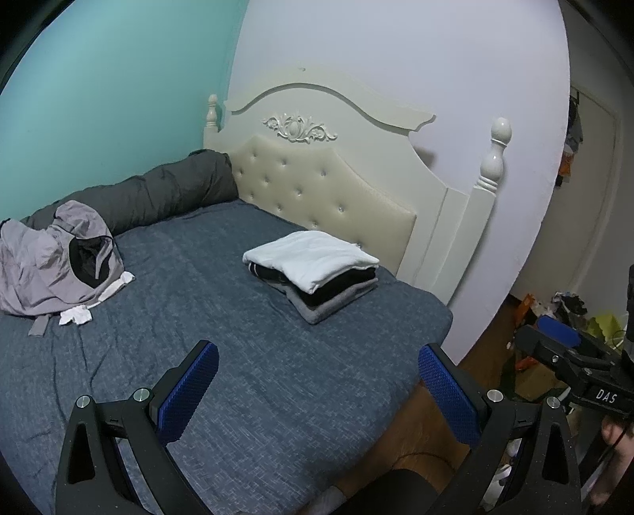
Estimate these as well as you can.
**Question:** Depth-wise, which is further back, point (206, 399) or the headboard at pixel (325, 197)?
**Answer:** The headboard at pixel (325, 197) is further.

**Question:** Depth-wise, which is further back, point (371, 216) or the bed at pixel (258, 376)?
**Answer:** Point (371, 216) is further.

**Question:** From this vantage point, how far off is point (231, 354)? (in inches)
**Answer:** Around 19.0in.

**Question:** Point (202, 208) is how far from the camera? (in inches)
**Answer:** About 40.5in.

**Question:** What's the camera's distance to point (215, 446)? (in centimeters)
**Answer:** Point (215, 446) sits about 30.8cm away.

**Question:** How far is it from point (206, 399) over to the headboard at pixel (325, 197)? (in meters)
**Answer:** Around 0.713m, point to point.

